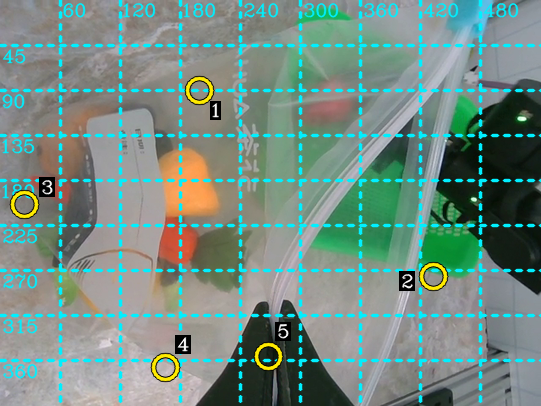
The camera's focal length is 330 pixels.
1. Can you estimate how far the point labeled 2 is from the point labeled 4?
46.3 cm
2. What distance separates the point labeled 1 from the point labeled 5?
36.0 cm
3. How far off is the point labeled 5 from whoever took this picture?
6.6 cm
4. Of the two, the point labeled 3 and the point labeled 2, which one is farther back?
the point labeled 2
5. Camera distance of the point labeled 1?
37.8 cm
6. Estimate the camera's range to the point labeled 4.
34.2 cm
